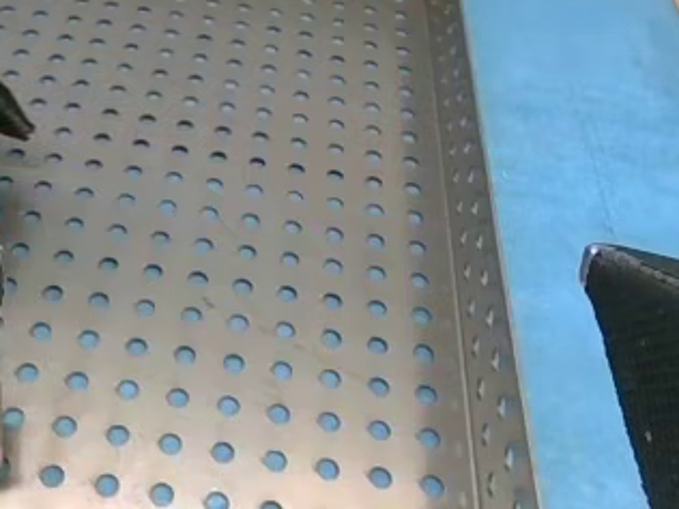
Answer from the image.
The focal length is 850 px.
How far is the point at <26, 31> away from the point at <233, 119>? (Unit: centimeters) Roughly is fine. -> 10 centimetres
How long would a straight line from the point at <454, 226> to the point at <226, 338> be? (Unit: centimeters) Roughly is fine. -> 9 centimetres
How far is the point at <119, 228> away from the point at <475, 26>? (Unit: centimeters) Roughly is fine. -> 21 centimetres
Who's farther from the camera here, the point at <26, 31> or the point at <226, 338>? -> The point at <26, 31>
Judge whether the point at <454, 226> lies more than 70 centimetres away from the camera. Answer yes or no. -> No
